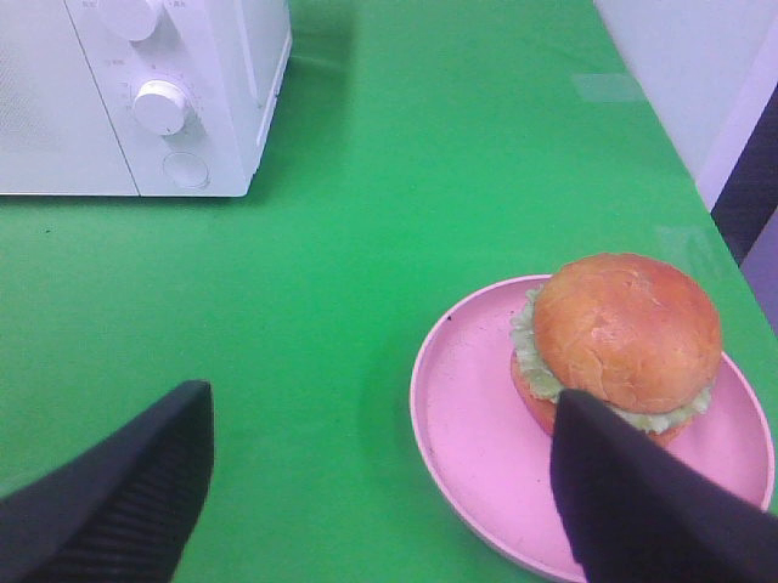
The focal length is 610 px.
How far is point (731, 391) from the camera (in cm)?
37.6
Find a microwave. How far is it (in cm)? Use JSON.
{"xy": [134, 97], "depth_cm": 44.9}
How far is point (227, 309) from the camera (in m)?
0.454
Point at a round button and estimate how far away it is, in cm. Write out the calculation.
Location: (185, 167)
Opposite edges: (164, 170), (208, 170)
Size in pixels = 208 - 164 = 44 px
Physical size: about 3.5 cm
Depth = focal length * physical size / size in pixels = 610 * 3.5 / 44 = 48.5 cm
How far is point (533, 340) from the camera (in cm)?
35.6
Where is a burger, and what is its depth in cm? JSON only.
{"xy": [623, 328], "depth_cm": 31.9}
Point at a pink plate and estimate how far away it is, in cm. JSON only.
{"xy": [484, 450], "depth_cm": 37.2}
